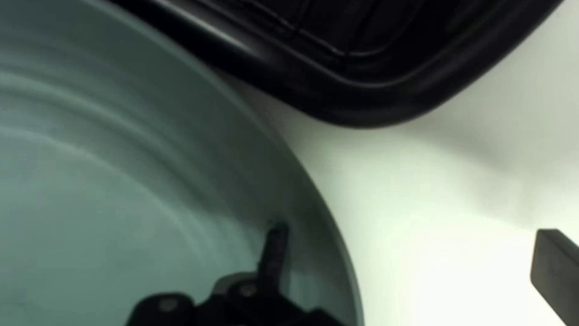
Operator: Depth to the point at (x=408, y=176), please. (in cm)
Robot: The point at (x=408, y=176) sits about 16.3 cm away.
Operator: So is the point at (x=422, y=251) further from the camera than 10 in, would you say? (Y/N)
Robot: N
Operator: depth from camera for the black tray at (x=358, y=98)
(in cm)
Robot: Close to 12.4 cm.
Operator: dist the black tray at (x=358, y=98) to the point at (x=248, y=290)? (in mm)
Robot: About 59 mm, straight-line.
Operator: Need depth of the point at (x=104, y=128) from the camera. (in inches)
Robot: It's about 6.2 in away.
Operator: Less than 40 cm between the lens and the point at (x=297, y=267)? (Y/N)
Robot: Y
